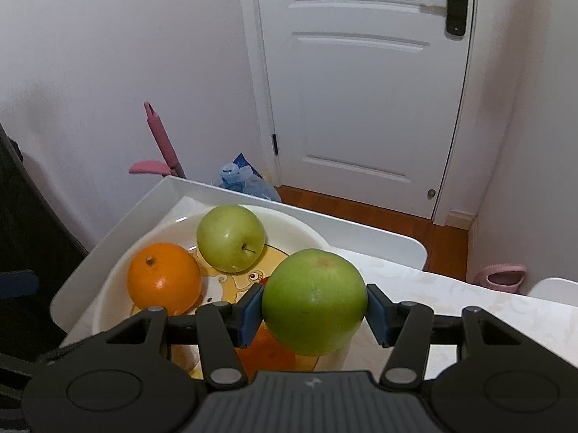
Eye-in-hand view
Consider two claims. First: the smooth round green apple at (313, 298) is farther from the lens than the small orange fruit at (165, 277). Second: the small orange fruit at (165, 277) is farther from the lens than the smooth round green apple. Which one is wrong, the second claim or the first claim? the first claim
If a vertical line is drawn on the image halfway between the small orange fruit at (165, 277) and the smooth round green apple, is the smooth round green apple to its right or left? right
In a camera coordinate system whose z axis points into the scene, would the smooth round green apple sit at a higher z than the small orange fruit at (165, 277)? no
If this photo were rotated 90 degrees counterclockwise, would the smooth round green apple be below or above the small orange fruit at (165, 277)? above
